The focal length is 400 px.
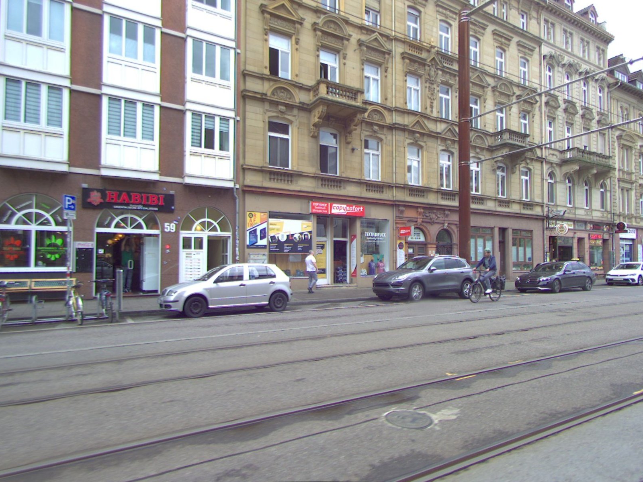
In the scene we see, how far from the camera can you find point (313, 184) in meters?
18.3

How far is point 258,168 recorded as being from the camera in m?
17.0

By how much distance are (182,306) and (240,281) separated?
169 cm

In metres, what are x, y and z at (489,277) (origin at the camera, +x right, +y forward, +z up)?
(6.21, 14.64, -1.30)

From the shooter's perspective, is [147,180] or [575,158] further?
[575,158]

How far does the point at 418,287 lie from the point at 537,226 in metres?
17.1

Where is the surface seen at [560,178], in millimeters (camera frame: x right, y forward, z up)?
(17626, 29121, 4444)

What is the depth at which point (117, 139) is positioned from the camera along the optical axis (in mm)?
13852

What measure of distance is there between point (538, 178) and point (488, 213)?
6.13 metres

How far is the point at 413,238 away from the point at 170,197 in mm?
12629

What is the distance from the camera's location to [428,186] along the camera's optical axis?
2174cm

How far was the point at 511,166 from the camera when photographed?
84.6ft

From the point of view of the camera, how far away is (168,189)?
14.9 metres

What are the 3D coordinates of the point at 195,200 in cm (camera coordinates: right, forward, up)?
(-494, 1556, 154)

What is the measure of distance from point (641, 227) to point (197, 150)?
39128mm

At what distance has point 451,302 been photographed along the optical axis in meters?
12.7

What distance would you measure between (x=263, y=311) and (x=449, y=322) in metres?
5.30

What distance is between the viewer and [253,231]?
1676 cm

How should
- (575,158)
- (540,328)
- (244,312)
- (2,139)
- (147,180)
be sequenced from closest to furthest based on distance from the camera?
(540,328)
(244,312)
(2,139)
(147,180)
(575,158)

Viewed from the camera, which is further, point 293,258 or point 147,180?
point 293,258

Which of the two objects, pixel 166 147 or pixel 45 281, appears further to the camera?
pixel 166 147

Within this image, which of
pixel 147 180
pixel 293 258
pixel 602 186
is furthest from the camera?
pixel 602 186

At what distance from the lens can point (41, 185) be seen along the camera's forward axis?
42.8 ft
